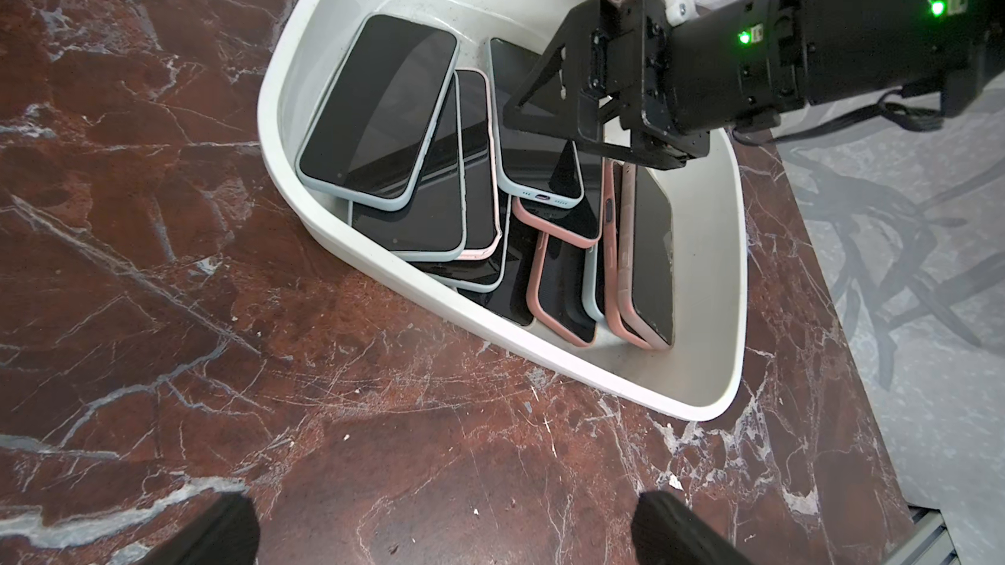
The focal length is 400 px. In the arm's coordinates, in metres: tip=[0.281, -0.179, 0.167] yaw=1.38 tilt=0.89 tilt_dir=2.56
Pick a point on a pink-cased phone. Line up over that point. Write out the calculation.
Pink-cased phone: pixel (629, 190)
Going straight down, the gripper lands at: (329, 467)
Offset right in the image ≈ 0.223 m
Offset up in the image ≈ 0.200 m
Image right, in the arm's axes = (cos(yaw), sin(yaw)) = (cos(1.38), sin(1.38)) = (0.190, 0.982)
Image up, in the arm's axes = (-sin(yaw), cos(yaw)) = (-0.982, 0.190)
Move = offset right × image right + offset up × image up = 0.223 × (0.190, 0.982) + 0.200 × (-0.982, 0.190) = (-0.154, 0.257) m
Target = tip + move = (0.281, -0.179) + (-0.154, 0.257) = (0.127, 0.078) m
Distance to move = √((-0.154)² + 0.257²) = 0.300 m
Lined up already (within 0.02 m)? 0.300 ≥ 0.02, so no
